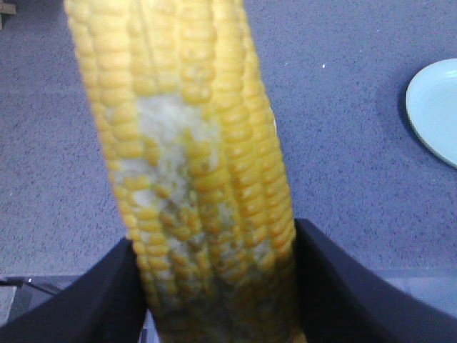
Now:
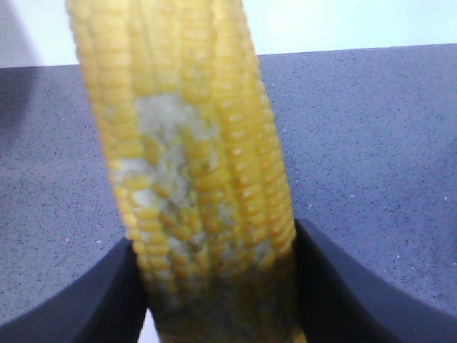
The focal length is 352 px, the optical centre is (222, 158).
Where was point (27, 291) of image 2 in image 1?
[71, 115]
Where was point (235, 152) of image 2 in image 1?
moved
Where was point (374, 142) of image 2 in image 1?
[339, 23]
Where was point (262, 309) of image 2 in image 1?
moved
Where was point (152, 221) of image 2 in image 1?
moved
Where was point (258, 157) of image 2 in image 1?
moved
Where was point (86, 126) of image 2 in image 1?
hidden
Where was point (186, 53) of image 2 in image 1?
moved
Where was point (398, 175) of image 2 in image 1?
[355, 43]
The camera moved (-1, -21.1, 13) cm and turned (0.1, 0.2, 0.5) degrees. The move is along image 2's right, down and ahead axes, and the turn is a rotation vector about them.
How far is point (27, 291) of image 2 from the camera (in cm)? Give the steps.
Same point in image 1: (71, 115)
Lens distortion: small
Corrected for the turn = (71, 115) rotated by (-0.1, -0.2, -0.5) degrees = (69, 117)
Disparity in y = 117 − 291 = -174 px
Pixels from centre = 117 − 158 = -41 px
Depth = (focal length × move down − pixels from centre × move ahead) ÷ disparity = (352 × (-21.1) − (-41) × 13) ÷ (-174) = (-7427.2 − (-533)) ÷ (-174) = -6894.2 ÷ (-174) = 39.6 cm
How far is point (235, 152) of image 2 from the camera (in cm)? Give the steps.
Same point in image 1: it moved, so can't triangulate
Depth by eye ≈ 9.5 cm
